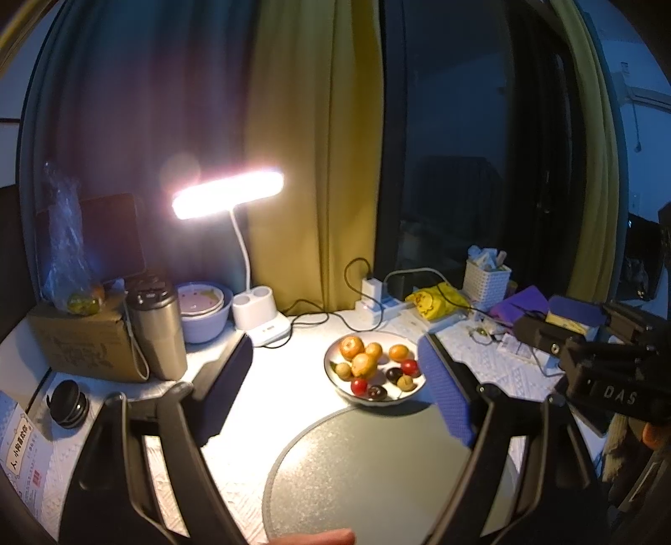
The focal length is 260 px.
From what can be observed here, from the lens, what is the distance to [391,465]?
0.796 ft

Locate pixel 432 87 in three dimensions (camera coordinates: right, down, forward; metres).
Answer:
(0.269, -0.499, 0.531)

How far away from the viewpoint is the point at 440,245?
730 millimetres

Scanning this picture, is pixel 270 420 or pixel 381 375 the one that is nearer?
pixel 270 420

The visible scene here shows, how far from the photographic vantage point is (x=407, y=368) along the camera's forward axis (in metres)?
0.39

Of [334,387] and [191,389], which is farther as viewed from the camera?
[334,387]

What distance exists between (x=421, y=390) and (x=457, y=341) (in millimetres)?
173

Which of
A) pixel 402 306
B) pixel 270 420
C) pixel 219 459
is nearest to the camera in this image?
pixel 219 459

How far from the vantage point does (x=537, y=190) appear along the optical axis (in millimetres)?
819

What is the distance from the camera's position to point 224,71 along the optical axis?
1.141 ft

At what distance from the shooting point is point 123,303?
0.29 m

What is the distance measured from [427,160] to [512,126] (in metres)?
0.52

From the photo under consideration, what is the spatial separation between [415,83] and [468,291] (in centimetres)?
57.0

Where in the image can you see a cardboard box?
[84,340]

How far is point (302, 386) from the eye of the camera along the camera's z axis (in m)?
0.38

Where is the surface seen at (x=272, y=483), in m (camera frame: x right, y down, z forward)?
(-0.070, 0.246, 0.214)

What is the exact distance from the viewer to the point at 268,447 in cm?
26.5

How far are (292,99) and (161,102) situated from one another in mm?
268
